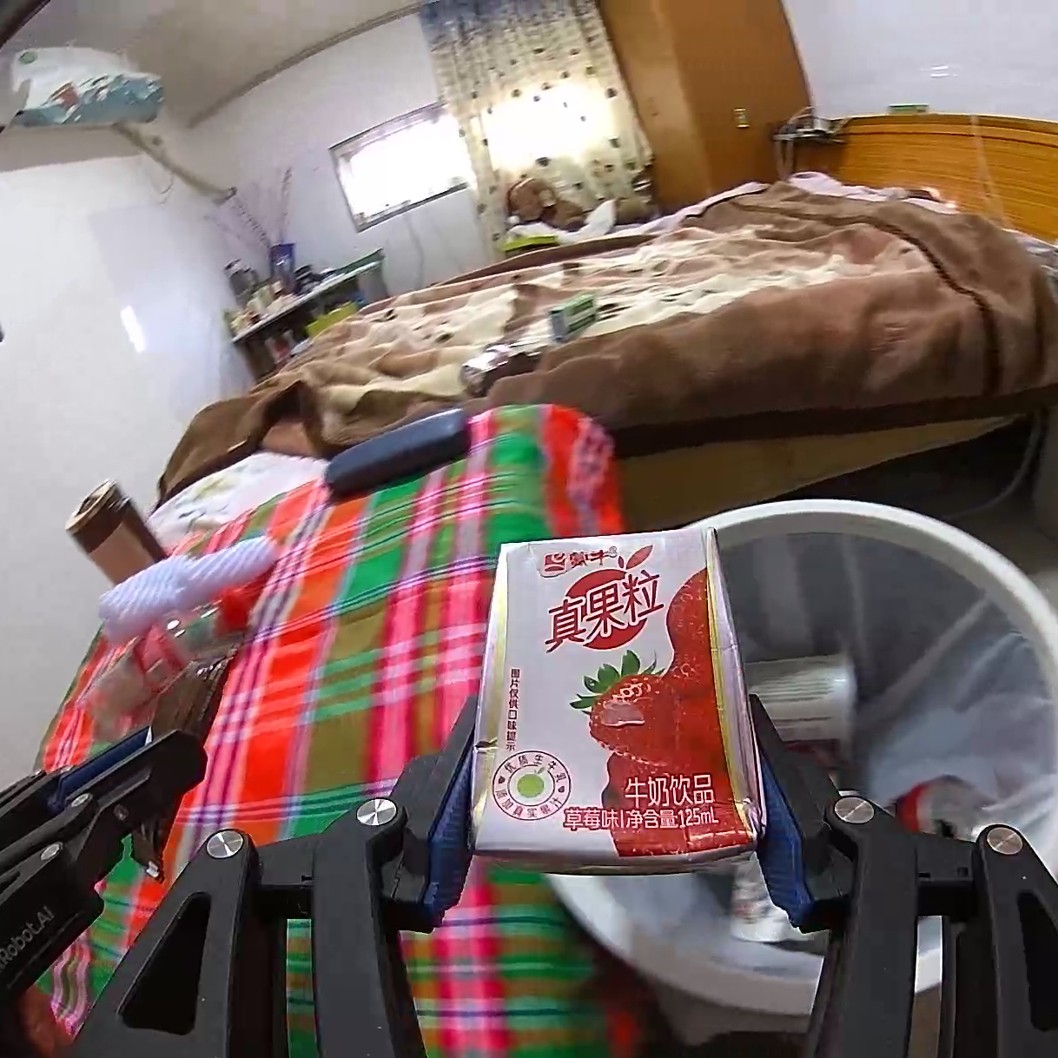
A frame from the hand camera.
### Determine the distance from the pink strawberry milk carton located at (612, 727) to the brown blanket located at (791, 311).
About 69.6 cm, straight-line.

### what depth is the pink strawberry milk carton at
I'd estimate 9.4 cm.

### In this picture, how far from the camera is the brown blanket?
Estimated at 62.1 cm.

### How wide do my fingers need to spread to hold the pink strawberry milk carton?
The pink strawberry milk carton: about 5.0 cm.

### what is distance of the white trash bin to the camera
Looks like 22.5 cm.

